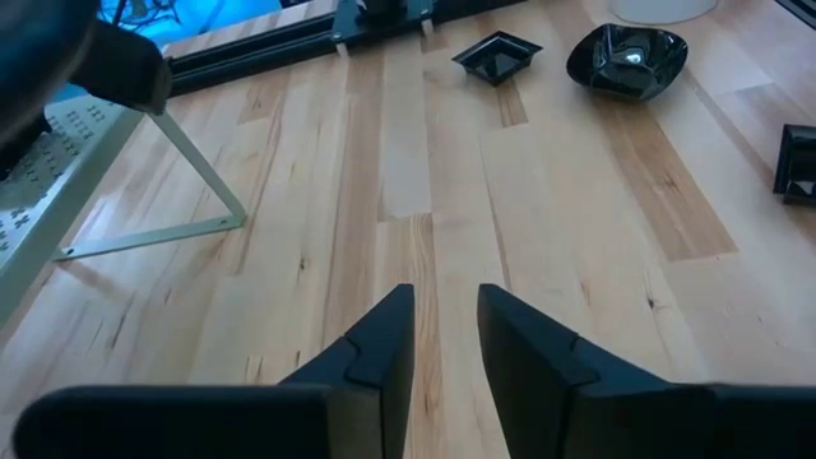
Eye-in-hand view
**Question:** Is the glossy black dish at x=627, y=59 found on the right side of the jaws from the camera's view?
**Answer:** Yes

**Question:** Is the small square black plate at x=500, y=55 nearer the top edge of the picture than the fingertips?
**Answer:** Yes.

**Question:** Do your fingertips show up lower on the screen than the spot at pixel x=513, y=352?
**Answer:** No.

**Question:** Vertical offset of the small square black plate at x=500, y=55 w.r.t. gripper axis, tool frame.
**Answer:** 3.2 in up.

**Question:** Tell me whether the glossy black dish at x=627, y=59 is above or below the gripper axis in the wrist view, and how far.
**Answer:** Approximately 2.9 in up.

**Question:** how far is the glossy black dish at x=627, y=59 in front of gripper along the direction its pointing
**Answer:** About 10.0 in, forward only.

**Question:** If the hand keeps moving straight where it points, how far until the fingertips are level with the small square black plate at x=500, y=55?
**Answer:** That'd be 13.5 in.

